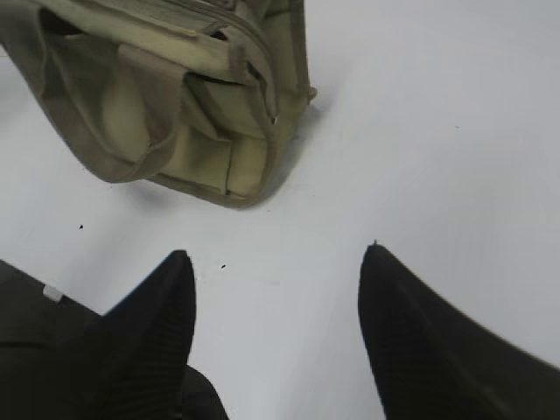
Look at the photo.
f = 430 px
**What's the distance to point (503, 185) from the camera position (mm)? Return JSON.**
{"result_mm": 399}

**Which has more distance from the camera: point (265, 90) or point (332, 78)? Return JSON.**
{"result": "point (332, 78)"}

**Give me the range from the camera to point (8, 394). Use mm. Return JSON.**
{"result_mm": 61}

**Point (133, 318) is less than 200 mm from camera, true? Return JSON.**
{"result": true}

